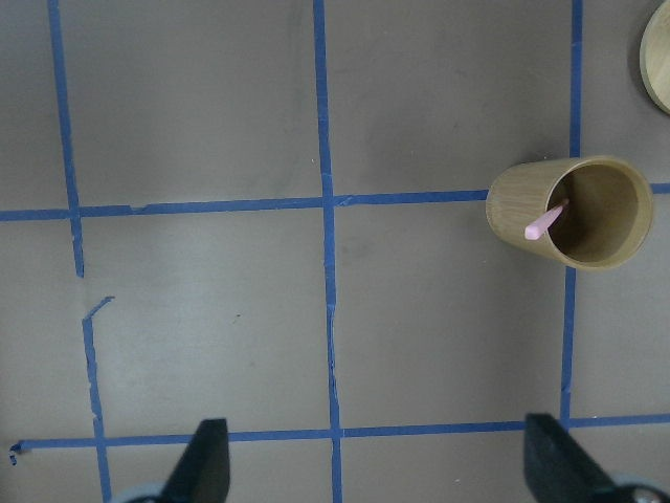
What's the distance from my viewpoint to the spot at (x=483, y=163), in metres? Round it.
Approximately 0.47m

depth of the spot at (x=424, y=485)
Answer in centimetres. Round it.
Approximately 52cm

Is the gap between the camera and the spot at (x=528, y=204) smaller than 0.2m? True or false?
False

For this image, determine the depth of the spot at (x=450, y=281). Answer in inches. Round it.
Approximately 19in

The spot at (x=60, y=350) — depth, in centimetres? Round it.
Approximately 49cm

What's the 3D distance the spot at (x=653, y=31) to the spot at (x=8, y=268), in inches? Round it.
Approximately 26in

